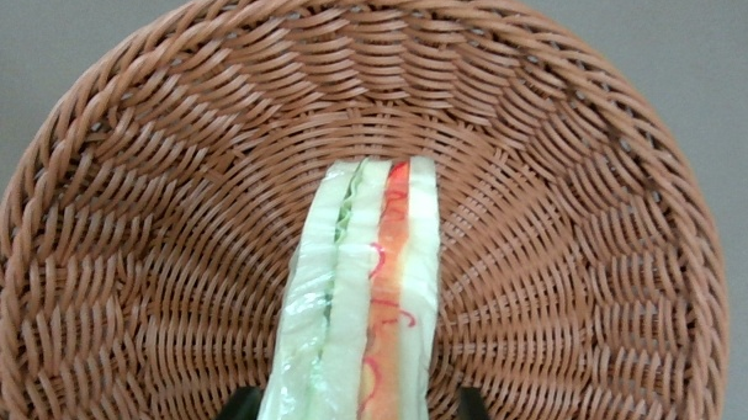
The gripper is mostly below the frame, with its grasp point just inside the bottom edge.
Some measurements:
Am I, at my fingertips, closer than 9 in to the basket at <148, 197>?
yep
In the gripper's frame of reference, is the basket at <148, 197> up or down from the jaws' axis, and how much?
6.8 cm up.
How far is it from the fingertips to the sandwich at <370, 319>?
Roughly 3.7 cm.
